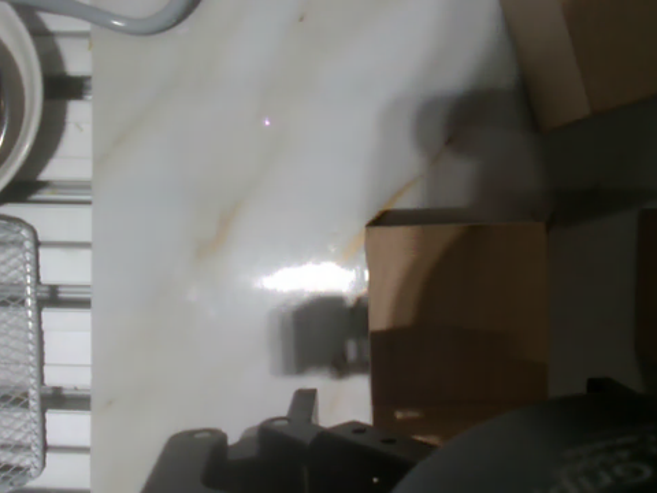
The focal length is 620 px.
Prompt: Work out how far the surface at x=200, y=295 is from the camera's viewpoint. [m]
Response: 0.269 m

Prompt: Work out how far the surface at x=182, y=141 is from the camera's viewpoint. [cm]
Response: 26.6 cm

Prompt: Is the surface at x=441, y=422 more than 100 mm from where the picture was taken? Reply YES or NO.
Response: YES

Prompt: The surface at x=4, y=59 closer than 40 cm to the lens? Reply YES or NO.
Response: YES

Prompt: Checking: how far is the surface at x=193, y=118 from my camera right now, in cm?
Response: 26.5 cm

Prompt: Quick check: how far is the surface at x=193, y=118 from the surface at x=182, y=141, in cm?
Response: 1.1 cm

